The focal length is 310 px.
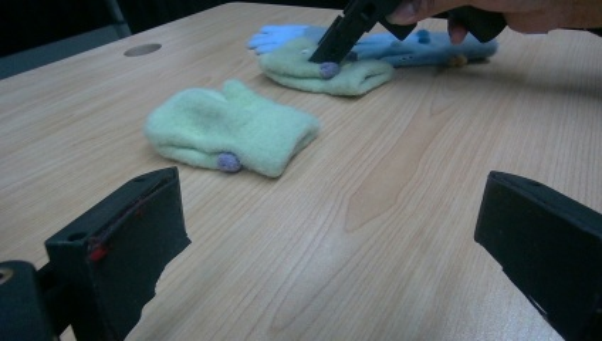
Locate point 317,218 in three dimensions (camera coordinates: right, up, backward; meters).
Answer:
(0.009, -0.026, -0.167)

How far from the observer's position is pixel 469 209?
16.3 centimetres

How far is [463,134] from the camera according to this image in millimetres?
216

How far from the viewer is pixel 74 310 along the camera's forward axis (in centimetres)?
6.1

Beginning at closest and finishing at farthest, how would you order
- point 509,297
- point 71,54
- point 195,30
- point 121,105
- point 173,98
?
point 509,297
point 173,98
point 121,105
point 195,30
point 71,54

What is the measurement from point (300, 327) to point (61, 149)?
23.7 centimetres

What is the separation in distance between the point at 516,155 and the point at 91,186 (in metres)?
0.277

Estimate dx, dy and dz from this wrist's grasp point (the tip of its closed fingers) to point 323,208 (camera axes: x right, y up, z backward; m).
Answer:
(0.003, -0.013, -0.059)

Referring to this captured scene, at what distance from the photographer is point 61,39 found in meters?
1.452

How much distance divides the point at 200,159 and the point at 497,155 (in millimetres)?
192

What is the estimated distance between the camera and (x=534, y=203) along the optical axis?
0.231 feet

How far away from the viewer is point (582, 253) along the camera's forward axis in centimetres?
6.1

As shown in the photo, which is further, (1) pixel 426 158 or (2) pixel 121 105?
(2) pixel 121 105

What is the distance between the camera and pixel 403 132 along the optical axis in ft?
0.728

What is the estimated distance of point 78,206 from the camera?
0.190m

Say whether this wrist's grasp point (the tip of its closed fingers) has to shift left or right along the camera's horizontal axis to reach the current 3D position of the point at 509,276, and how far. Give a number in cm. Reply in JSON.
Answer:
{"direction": "right", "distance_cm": 4.4}

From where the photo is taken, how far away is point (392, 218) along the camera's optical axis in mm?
163

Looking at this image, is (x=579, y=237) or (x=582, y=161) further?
(x=582, y=161)

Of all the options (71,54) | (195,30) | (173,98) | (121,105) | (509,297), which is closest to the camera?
(509,297)

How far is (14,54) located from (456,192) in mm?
1863

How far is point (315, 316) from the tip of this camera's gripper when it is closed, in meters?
0.055

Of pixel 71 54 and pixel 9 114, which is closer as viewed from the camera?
pixel 9 114

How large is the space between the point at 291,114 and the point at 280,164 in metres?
0.045

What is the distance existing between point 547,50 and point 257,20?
0.378 metres

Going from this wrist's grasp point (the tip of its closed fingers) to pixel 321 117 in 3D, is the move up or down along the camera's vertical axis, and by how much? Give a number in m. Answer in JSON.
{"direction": "up", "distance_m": 0.050}

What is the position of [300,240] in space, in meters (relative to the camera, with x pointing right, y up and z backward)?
(0.000, -0.036, -0.157)

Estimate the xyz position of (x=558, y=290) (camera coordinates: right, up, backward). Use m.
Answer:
(0.056, -0.026, -0.066)
